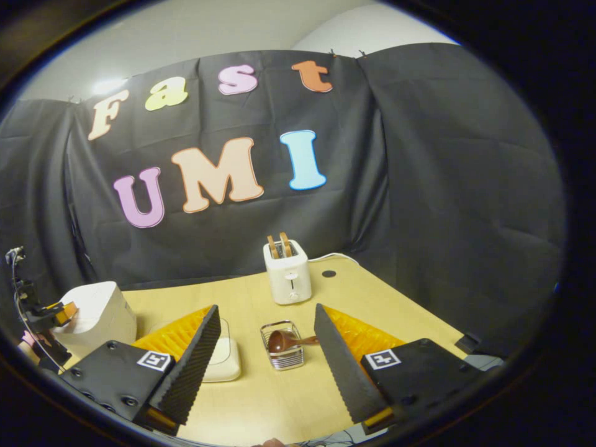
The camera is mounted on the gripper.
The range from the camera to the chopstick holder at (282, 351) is 31.5 cm.
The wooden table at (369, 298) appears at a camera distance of 57.7 cm.
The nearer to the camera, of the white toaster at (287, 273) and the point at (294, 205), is the white toaster at (287, 273).
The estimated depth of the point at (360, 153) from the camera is 92.4 cm.
